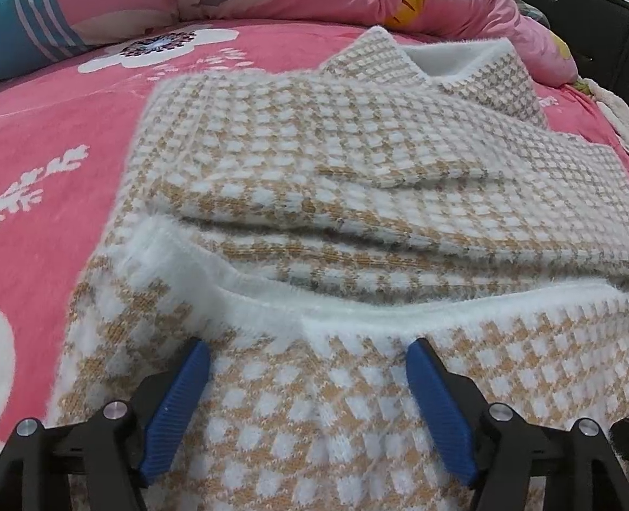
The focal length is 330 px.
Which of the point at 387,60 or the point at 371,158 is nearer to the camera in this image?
the point at 371,158

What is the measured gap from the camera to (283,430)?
9.4cm

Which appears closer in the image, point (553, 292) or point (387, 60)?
point (553, 292)

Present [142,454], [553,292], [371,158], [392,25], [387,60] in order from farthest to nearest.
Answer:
[392,25], [387,60], [371,158], [553,292], [142,454]

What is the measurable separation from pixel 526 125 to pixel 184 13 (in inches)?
24.41

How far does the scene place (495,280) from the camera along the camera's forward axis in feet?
0.427

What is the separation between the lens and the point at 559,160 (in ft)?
0.705

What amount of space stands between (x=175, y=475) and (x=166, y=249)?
75 millimetres

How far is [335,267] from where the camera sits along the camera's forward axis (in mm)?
128

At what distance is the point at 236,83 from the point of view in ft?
0.594

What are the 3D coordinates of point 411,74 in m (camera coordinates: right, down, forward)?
(0.099, -0.182, 0.290)

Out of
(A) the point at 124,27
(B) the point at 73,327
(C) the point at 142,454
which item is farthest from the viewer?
(A) the point at 124,27

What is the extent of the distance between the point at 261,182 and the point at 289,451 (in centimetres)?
9.9

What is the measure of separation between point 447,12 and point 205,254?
0.727 m

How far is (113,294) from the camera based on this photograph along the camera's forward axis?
0.318 ft

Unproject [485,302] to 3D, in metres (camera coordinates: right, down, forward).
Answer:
(0.070, 0.019, 0.122)

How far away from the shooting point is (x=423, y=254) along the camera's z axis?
133 millimetres

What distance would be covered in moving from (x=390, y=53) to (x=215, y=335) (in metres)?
0.314

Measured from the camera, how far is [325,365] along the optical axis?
10.6cm

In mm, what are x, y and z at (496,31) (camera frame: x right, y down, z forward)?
(407, -496, 531)

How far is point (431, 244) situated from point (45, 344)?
171mm

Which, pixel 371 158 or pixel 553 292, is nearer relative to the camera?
pixel 553 292

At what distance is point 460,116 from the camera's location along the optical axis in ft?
0.647
